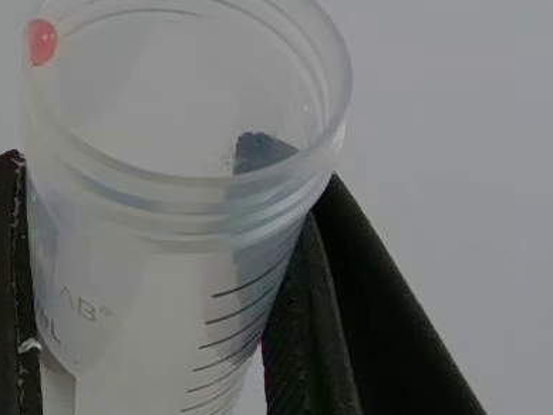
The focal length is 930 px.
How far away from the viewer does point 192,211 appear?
0.129 metres

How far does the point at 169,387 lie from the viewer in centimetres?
15.8

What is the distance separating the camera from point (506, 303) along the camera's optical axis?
414mm

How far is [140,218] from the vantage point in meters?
0.129

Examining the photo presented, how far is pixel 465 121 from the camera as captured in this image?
40.0cm

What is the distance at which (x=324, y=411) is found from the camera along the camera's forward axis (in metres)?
0.124

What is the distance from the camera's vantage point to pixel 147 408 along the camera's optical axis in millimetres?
163

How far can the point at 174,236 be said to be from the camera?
13.1cm

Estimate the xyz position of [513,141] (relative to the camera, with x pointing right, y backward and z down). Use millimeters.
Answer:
(92, -407, -27)

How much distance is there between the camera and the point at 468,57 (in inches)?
15.63
